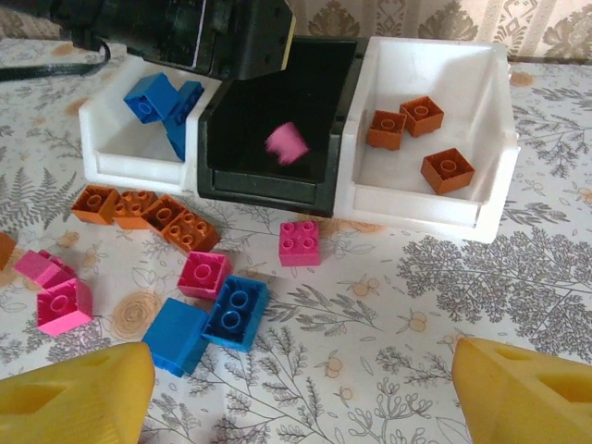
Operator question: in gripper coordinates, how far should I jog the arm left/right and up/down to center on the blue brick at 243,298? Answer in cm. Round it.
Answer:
Aligning the claw with the blue brick at 243,298 in the tool frame takes 4 cm to the left and 9 cm down.
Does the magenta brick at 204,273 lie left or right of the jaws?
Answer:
That's left.
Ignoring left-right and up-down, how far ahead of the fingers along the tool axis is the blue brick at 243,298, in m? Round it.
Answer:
Approx. 0.15 m.
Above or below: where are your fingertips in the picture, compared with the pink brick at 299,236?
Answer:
The fingertips appear below the pink brick at 299,236 in the picture.
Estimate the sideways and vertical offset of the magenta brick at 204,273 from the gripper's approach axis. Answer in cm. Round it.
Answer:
The gripper should go 7 cm to the left and 9 cm down.
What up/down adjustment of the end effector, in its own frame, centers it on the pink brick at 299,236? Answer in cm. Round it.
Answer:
For the arm to point straight at the pink brick at 299,236, its up/down shift in the gripper frame is 6 cm down.
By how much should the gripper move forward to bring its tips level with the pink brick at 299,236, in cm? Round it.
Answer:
19 cm or so.
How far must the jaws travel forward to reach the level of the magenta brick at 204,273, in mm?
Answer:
Around 173 mm to go.
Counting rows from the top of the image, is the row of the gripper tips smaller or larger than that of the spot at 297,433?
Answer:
The row number is smaller for the gripper tips.
